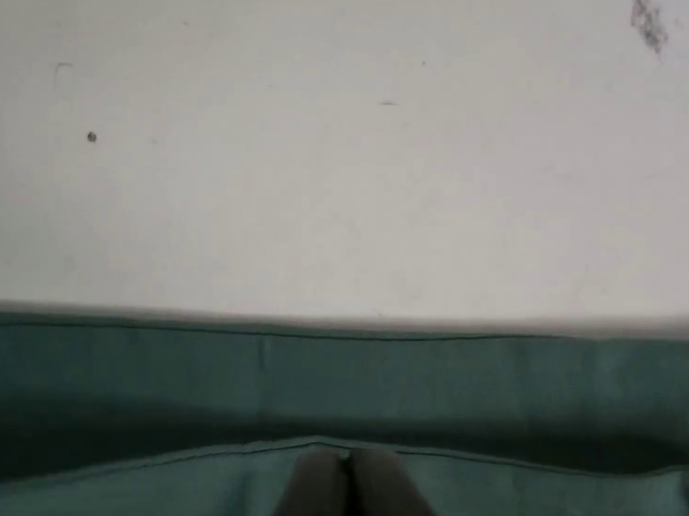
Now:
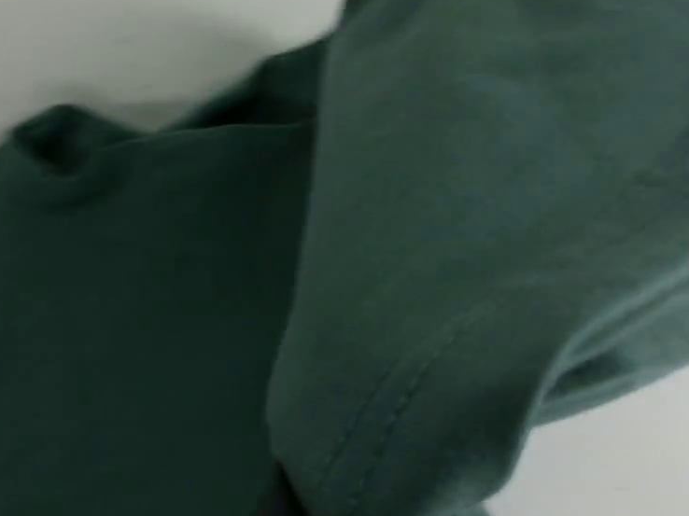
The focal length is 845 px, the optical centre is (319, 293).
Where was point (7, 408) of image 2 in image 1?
out of view
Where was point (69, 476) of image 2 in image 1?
out of view
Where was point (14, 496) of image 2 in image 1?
out of view
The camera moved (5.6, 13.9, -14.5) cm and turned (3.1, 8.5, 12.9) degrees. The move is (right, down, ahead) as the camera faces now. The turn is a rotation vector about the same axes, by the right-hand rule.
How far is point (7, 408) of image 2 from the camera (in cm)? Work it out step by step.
Match in image 1: out of view, so can't triangulate
Depth: about 34.0 cm
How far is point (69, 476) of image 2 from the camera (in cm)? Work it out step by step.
Match in image 1: out of view, so can't triangulate
Depth: about 32.5 cm
